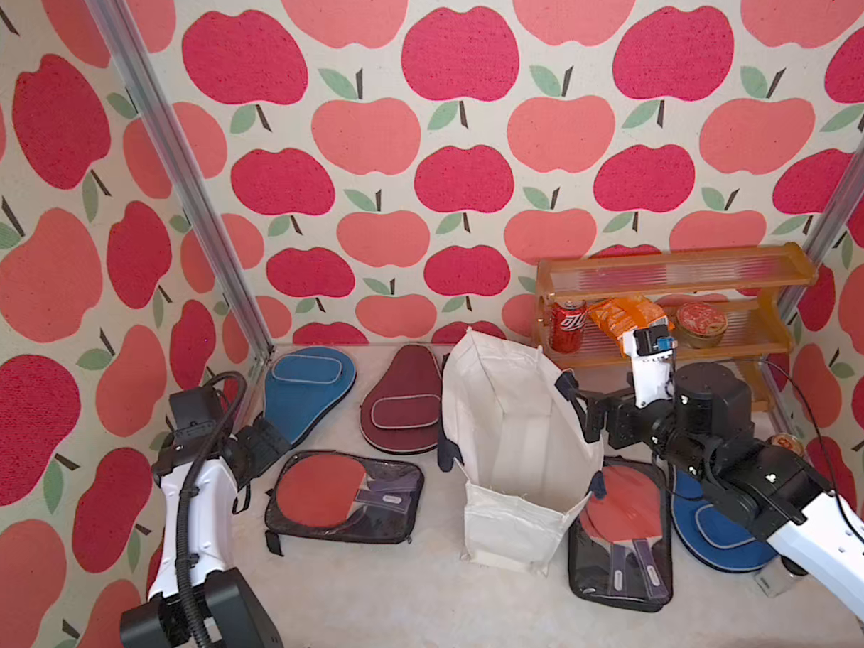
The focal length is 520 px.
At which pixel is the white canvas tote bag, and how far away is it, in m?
(506, 432), 1.063 m
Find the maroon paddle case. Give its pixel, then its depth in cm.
(403, 401), 106.7 cm
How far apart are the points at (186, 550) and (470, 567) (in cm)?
52.4
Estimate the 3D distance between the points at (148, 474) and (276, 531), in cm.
22.7
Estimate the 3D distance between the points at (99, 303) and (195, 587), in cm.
52.4
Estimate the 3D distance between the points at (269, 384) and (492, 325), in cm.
50.9
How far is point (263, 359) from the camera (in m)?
1.270
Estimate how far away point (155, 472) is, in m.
0.560
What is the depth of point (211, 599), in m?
0.418
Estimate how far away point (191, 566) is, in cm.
45.0
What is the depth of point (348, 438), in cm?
106.0
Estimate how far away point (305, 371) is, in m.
1.129
